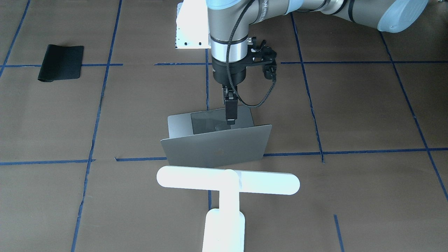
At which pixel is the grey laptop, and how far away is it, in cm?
(224, 137), 66.4 cm
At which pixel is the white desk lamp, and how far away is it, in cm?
(224, 228), 42.2 cm
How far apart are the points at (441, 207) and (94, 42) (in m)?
1.426
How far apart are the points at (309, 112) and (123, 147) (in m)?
0.693
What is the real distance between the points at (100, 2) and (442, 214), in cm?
158.1
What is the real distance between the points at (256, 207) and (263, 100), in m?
0.395
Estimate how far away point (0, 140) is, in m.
0.821
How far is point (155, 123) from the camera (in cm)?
87.8
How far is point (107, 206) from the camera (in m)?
0.755
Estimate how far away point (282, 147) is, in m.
0.861
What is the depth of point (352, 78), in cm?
100.5
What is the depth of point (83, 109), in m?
0.888
